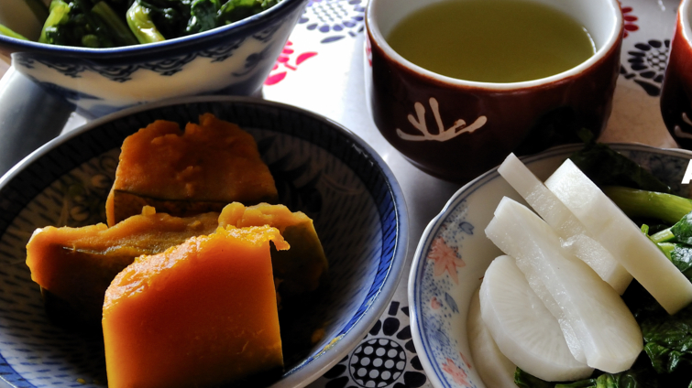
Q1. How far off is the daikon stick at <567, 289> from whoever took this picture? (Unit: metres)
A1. 0.308 metres, roughly.

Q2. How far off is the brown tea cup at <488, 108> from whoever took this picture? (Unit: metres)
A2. 0.338 metres, roughly.

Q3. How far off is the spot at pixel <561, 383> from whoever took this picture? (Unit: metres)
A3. 0.303 metres, roughly.

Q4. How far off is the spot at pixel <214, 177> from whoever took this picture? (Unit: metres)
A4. 0.342 metres, roughly.

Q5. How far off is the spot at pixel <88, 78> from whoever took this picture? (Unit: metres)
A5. 0.354 metres, roughly.

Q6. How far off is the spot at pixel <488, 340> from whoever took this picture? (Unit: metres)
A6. 0.315 metres, roughly.

